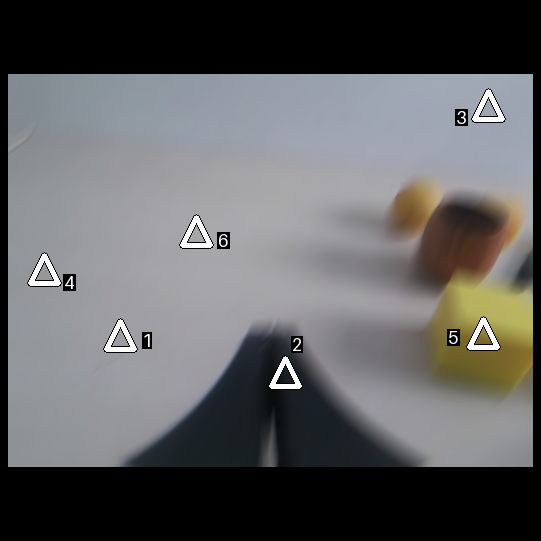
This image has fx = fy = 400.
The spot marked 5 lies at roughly 0.29 meters from the camera.
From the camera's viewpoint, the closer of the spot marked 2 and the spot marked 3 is the spot marked 2.
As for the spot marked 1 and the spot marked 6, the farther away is the spot marked 6.
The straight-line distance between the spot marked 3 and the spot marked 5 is 0.46 meters.
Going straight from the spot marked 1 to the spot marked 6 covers 0.17 meters.
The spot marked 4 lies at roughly 0.40 meters from the camera.
